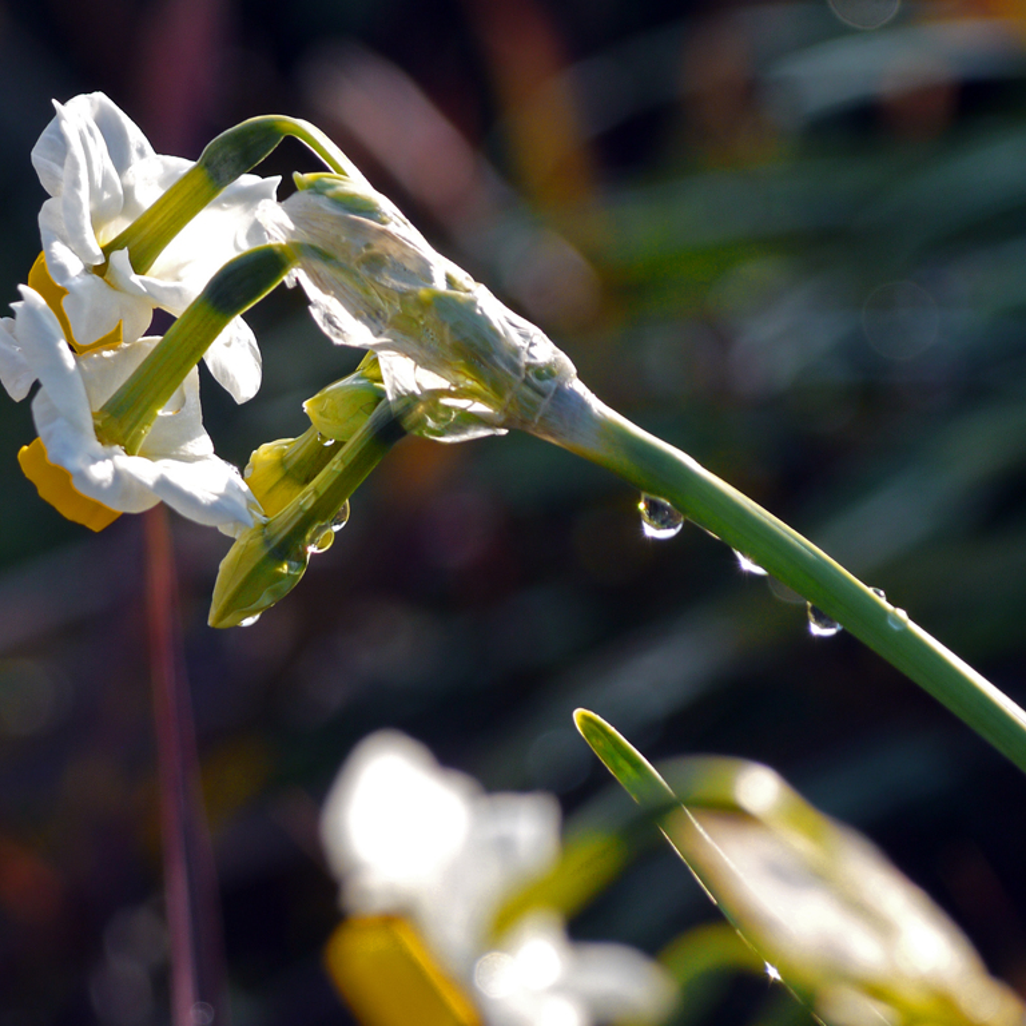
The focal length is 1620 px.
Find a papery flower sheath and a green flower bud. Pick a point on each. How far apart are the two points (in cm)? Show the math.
Papery flower sheath: at (416, 310), depth ≈ 16.7 cm
Green flower bud: at (254, 577), depth ≈ 17.9 cm
Gap across the image ≈ 3.3 cm
Depth gap = 17.9 - 16.7 = 1.2 cm
Straight-line distance = √(gap across the image² + depth gap²) = √(3.3² + 1.2²) = 3.5 cm
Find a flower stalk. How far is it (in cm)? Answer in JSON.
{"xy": [217, 179], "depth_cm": 17.4}
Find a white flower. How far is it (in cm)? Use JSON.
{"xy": [106, 206], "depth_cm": 18.3}
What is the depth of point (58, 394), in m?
0.166
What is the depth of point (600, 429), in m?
0.157
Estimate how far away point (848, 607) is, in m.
0.151
